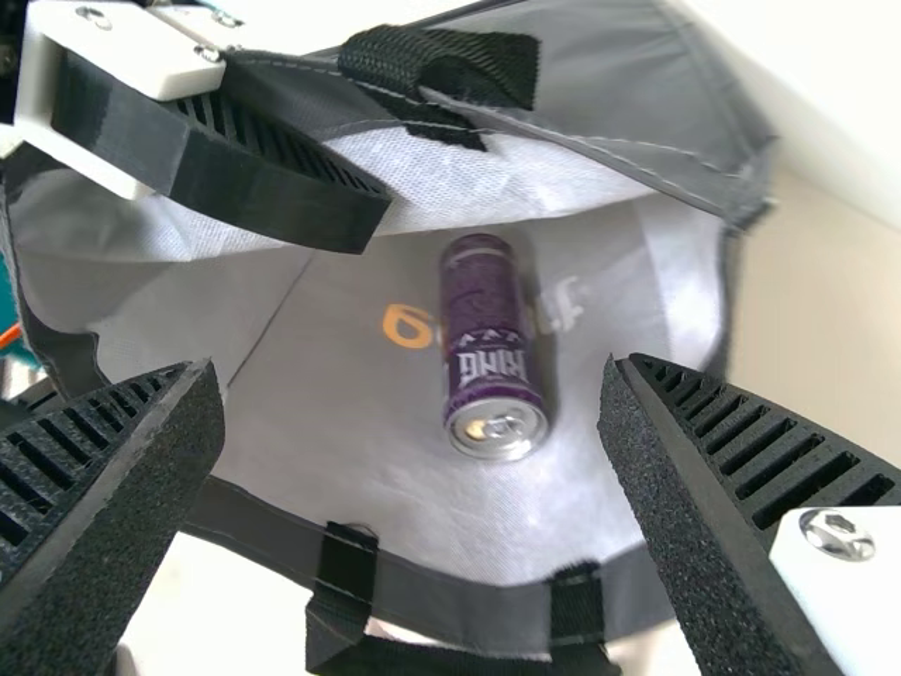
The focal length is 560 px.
**Question:** Looking at this photo, what's the depth of the can? (in cm) Roughly is fine.
**Answer:** Somewhere near 31 cm.

**Question:** Could you tell me the width of the can? (in cm) Roughly is fine.
**Answer:** roughly 5 cm

